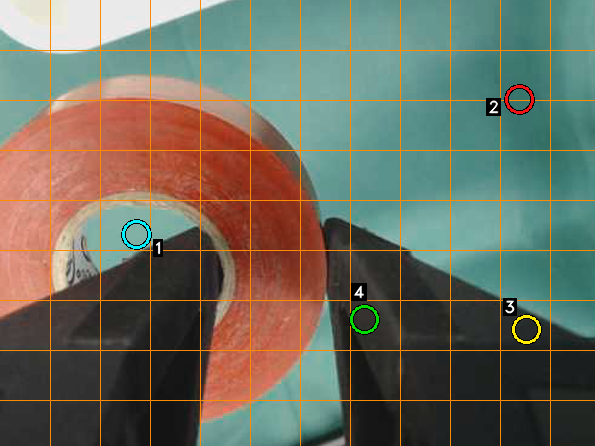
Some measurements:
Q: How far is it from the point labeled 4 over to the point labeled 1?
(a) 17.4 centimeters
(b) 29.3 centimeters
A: b
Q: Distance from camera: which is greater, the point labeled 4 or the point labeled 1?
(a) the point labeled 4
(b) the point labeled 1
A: b
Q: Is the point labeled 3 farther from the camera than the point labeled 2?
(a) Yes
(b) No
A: b
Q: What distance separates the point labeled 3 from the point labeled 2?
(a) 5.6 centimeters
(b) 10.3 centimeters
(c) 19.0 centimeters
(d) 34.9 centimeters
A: d
